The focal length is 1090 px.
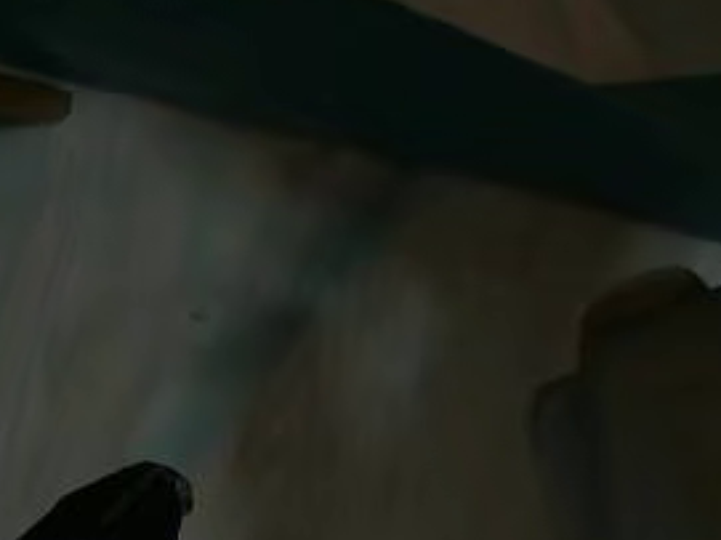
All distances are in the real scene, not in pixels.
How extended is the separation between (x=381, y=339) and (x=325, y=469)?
66 millimetres

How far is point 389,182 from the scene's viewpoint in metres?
0.531

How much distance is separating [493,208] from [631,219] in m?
0.065

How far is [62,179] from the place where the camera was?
1.859ft

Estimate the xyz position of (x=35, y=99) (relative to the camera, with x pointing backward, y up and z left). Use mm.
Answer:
(-563, 83, 161)

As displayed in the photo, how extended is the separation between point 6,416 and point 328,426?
0.159m

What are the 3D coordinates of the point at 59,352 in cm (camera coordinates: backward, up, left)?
(-53.8, -4.1, 14.6)

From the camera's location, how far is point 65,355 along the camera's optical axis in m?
0.537

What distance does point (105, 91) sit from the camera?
566mm

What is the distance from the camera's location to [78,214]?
1.833ft

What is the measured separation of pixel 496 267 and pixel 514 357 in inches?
1.78

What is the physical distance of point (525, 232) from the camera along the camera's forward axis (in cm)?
51.0

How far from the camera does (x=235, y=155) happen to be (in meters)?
0.549

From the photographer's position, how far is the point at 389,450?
50.1cm

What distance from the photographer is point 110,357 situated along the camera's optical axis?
53.1 centimetres

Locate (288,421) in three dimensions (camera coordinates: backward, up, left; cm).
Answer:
(-51.2, -7.2, 3.4)
